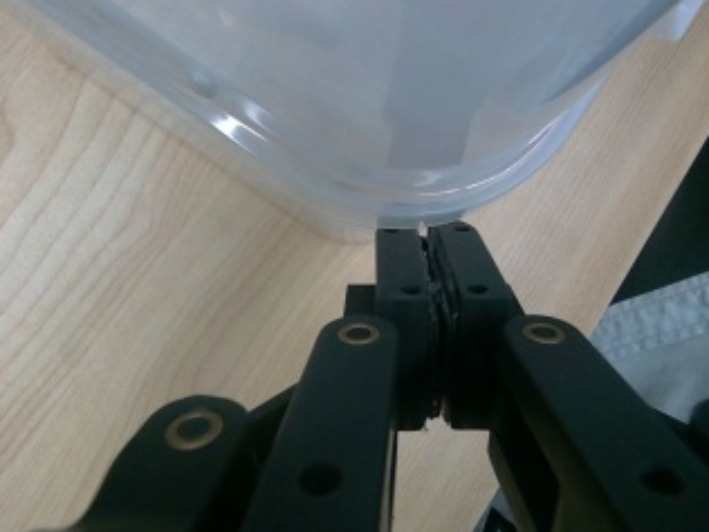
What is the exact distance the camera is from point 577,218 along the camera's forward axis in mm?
216

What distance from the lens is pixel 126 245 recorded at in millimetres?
202

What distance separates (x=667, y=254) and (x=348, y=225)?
0.185 metres

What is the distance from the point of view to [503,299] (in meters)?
0.083

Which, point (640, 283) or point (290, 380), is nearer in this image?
point (290, 380)

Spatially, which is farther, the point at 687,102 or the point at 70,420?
the point at 687,102

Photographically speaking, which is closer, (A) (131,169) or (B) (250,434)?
(B) (250,434)

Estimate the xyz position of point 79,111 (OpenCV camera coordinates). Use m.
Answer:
(-0.110, -0.062, 0.202)

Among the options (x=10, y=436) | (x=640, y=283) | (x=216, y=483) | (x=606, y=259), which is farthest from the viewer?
(x=640, y=283)

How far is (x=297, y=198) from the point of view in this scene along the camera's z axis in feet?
0.675

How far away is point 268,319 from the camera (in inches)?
8.05

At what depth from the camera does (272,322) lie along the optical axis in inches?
8.05

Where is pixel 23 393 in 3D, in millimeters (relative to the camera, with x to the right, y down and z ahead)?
(-128, 50, 197)

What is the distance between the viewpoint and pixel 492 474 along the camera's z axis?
0.209 m

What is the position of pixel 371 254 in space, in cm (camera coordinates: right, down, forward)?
(0.8, -0.5, 20.9)

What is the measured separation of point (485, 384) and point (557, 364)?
0.021 m

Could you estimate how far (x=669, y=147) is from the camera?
220 mm

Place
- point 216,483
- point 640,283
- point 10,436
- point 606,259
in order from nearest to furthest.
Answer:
1. point 216,483
2. point 10,436
3. point 606,259
4. point 640,283

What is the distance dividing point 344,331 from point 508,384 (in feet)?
0.088

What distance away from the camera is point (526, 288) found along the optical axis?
0.701ft

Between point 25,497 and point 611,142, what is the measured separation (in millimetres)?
287

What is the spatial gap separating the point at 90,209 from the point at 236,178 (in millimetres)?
58
